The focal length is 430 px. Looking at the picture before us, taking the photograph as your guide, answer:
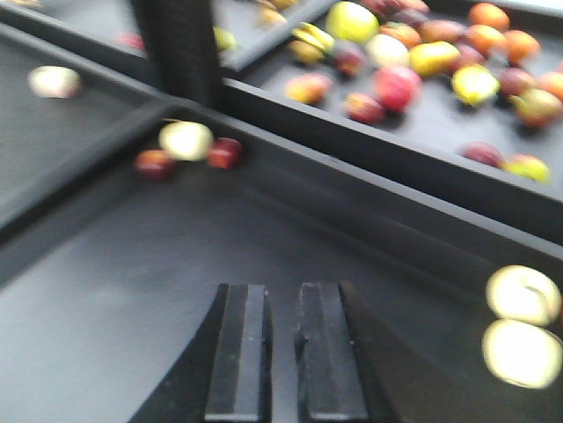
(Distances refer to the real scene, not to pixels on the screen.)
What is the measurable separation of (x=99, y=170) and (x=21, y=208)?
0.16 meters

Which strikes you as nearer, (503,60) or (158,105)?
(158,105)

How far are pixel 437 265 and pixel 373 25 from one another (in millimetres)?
772

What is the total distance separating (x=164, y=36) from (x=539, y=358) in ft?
3.01

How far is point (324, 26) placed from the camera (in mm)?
1351

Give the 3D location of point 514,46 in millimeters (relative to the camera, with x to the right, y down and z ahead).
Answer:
(581, -373, 1083)

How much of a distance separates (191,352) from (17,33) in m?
1.61

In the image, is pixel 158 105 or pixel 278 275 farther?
pixel 158 105

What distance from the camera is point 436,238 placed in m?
0.75

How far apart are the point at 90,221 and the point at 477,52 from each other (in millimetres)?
971

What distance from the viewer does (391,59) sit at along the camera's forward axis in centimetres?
109.7

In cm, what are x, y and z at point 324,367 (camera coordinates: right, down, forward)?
(0.9, 3.7, 9.4)

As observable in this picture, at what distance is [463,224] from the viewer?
0.70 metres

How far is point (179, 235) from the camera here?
2.647ft

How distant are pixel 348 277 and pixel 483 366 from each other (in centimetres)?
22.4

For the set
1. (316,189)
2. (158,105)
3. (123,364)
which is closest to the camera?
(123,364)

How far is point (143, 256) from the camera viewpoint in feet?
2.55

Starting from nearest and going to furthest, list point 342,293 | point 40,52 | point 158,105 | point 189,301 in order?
point 342,293
point 189,301
point 158,105
point 40,52

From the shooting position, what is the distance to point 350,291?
139 mm

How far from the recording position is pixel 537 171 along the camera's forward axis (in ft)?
2.49

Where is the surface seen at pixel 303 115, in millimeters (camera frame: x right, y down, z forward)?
(49, -174, 932)

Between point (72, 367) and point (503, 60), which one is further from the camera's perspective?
point (503, 60)

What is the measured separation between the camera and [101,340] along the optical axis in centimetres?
66.8
